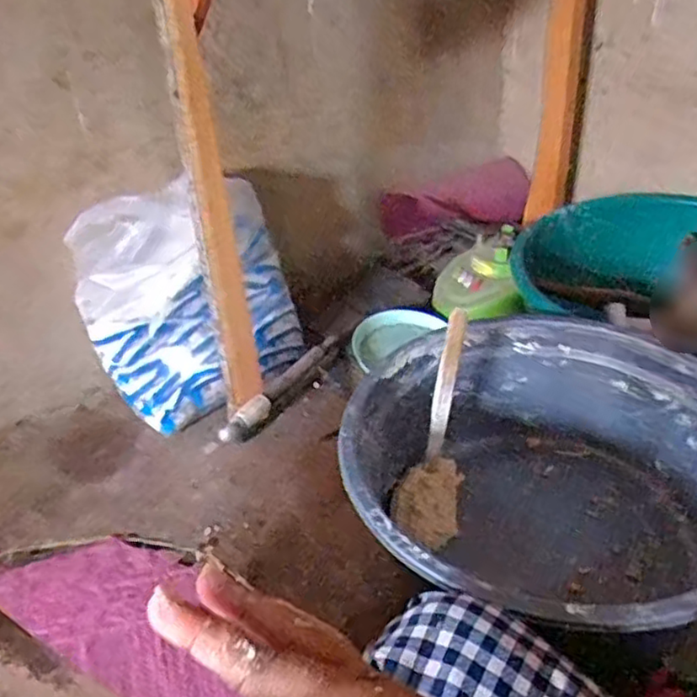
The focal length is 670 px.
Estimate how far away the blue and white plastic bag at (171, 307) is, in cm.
92.2
